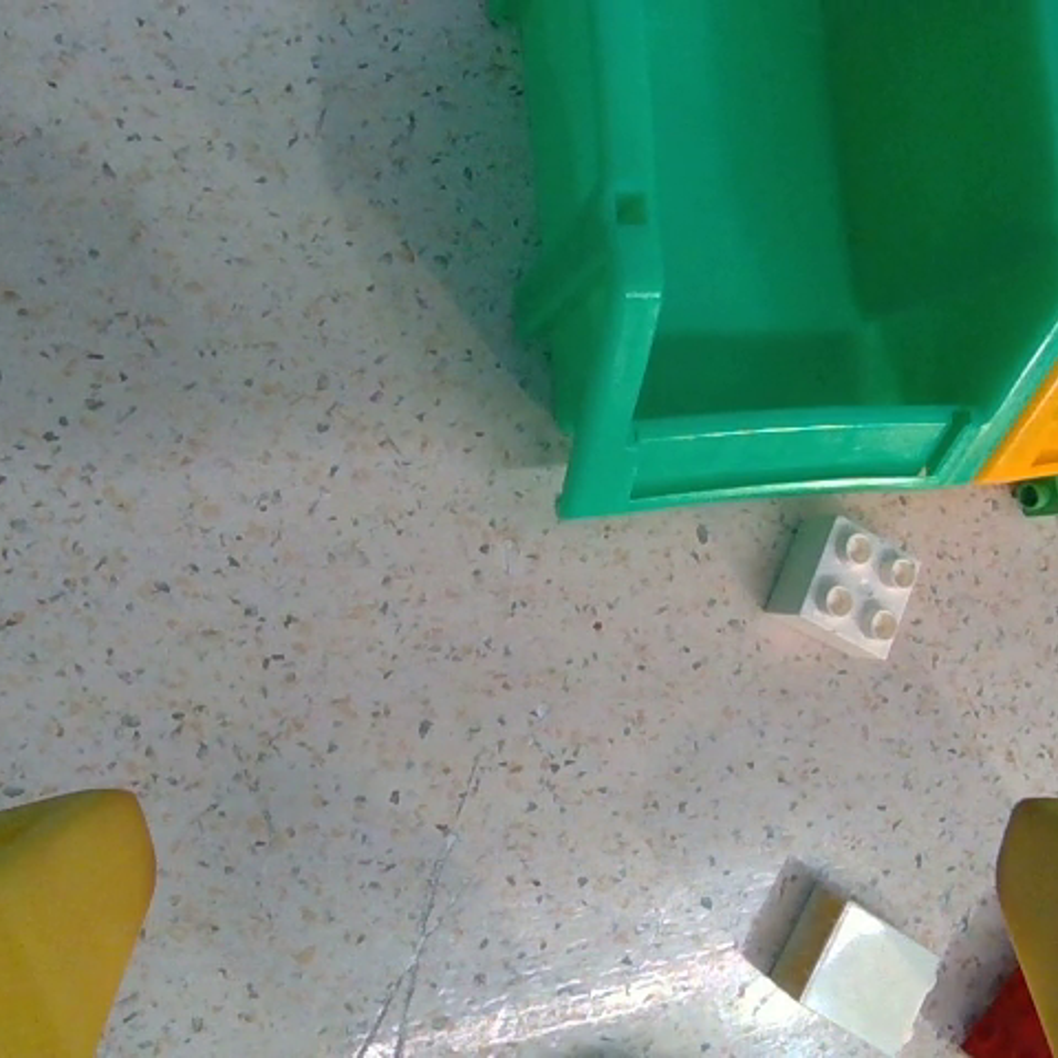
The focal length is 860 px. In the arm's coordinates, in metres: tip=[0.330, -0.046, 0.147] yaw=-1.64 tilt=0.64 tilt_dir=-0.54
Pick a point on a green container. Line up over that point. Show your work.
Green container: pixel (812, 281)
Going straight down, the gripper lands at: (405, 706)
Gap right in the picture ≈ 0.120 m
Gap up in the picture ≈ 0.126 m
Picture right, in the arm's axes = (cos(yaw), sin(yaw)) = (cos(-1.64), sin(-1.64)) = (-0.069, -0.998)
Picture up, in the arm's axes = (-sin(yaw), cos(yaw)) = (0.998, -0.069)
Move = gap right × picture right + gap up × picture up = 0.120 × (-0.069, -0.998) + 0.126 × (0.998, -0.069) = (0.117, -0.128) m
New position = tip + move = (0.330, -0.046) + (0.117, -0.128) = (0.447, -0.174) m
Length of the move = √(0.117² + (-0.128)²) = 0.173 m
Lined up to begin with (within 0.02 m)? 0.173 ≥ 0.02, so no
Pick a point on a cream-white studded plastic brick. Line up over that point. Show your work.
Cream-white studded plastic brick: pixel (847, 583)
Going straight down, the gripper lands at: (405, 706)
Gap right in the picture ≈ 0.121 m
Gap up in the picture ≈ 0.032 m
Picture right, in the arm's axes = (cos(yaw), sin(yaw)) = (cos(-1.64), sin(-1.64)) = (-0.069, -0.998)
Picture up, in the arm's axes = (-sin(yaw), cos(yaw)) = (0.998, -0.069)
Move = gap right × picture right + gap up × picture up = 0.121 × (-0.069, -0.998) + 0.032 × (0.998, -0.069) = (0.024, -0.123) m
New position = tip + move = (0.330, -0.046) + (0.024, -0.123) = (0.354, -0.169) m
Length of the move = √(0.024² + (-0.123)²) = 0.125 m
Lined up to begin with (within 0.02 m)? 0.125 ≥ 0.02, so no
